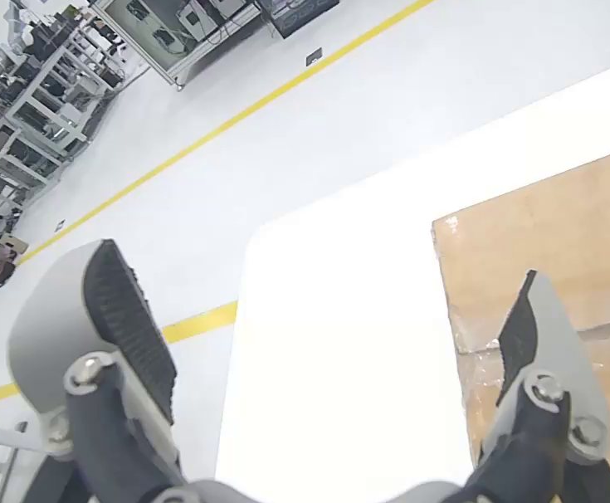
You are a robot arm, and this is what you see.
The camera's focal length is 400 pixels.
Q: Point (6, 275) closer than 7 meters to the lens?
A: yes
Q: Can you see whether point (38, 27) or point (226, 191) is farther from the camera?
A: point (38, 27)
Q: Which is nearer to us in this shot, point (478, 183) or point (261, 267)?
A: point (478, 183)
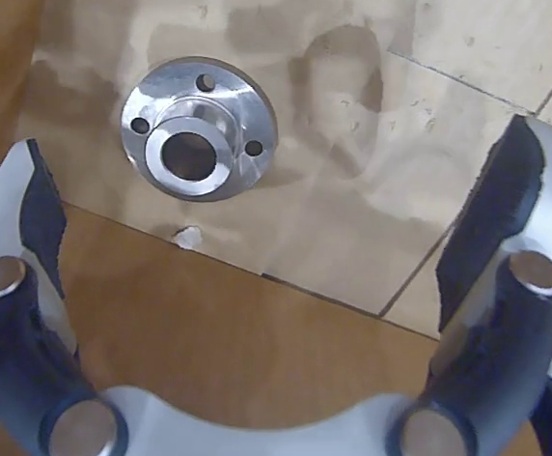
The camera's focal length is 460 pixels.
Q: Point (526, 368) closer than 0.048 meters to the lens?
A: no
